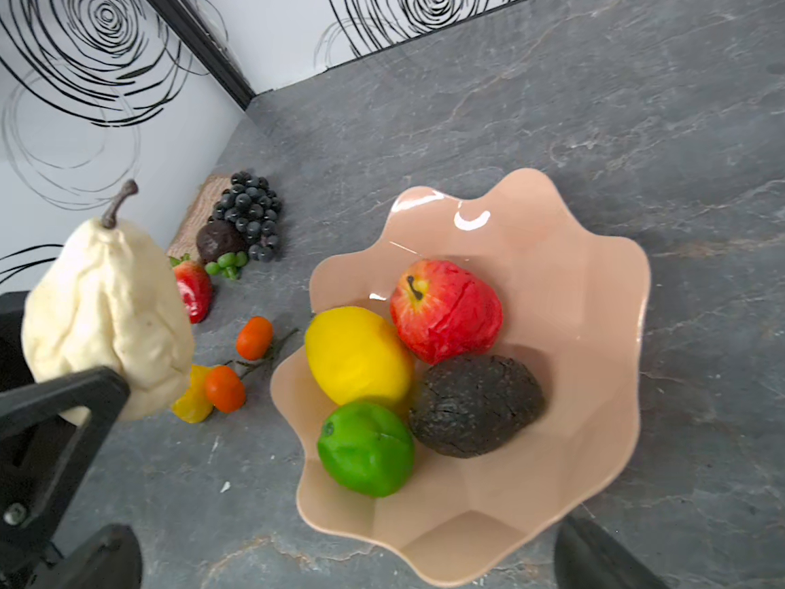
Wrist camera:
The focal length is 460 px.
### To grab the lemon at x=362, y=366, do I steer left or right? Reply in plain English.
To line up with the lemon at x=362, y=366, the gripper must shift right.

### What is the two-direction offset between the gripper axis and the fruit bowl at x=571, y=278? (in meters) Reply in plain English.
The alignment correction needed for the fruit bowl at x=571, y=278 in the gripper's frame is 0.148 m to the right and 0.042 m down.

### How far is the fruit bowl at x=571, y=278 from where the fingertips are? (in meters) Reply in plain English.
The Euclidean distance from the gripper fingertips to the fruit bowl at x=571, y=278 is 0.251 m.

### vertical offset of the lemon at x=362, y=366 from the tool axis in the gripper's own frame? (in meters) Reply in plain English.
The up/down move of the end effector in its own frame that lines it up with the lemon at x=362, y=366 is 0.094 m down.

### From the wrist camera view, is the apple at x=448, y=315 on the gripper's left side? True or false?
False

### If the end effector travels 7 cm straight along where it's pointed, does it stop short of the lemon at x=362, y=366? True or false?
True

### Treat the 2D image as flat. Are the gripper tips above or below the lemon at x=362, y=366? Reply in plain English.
The gripper tips appear below the lemon at x=362, y=366 in the 2D image.

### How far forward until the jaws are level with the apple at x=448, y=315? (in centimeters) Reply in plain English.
Looking down the gripper's axis, the fingertips are behind the apple at x=448, y=315 by 18.7 cm.

